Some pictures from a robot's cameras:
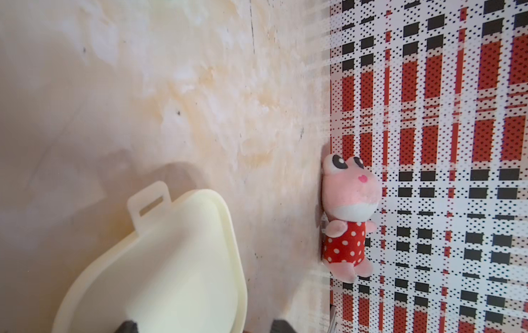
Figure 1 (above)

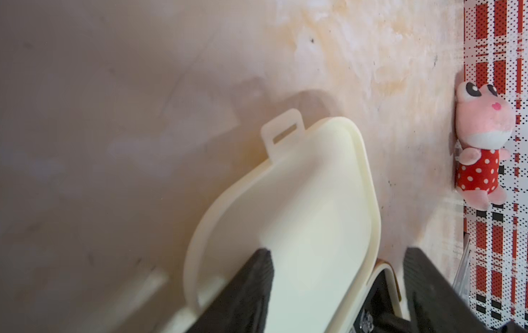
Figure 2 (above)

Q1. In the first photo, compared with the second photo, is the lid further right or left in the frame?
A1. left

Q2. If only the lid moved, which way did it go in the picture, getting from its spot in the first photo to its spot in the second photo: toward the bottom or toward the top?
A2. toward the top

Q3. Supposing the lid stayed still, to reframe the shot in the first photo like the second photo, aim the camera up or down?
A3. down

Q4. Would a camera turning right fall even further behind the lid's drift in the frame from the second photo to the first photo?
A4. yes

